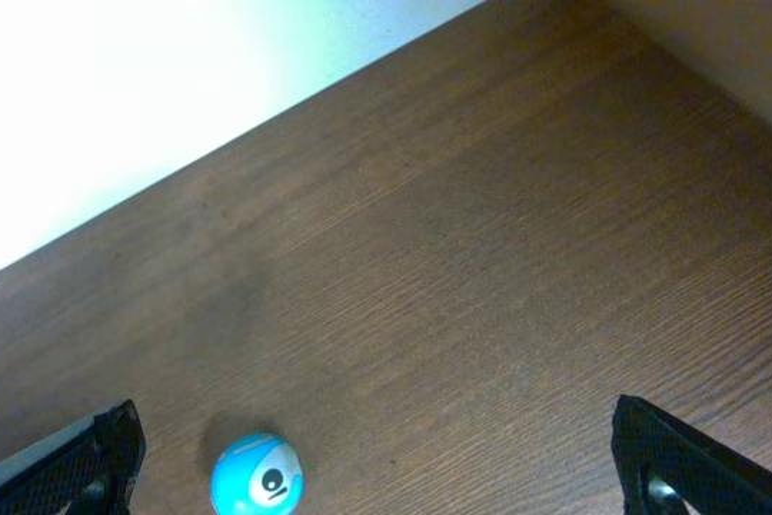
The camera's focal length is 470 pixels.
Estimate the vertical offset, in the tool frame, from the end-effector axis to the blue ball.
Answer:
0.170 m down
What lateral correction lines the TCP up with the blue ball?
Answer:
0.065 m to the left
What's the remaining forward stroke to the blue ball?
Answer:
0.126 m
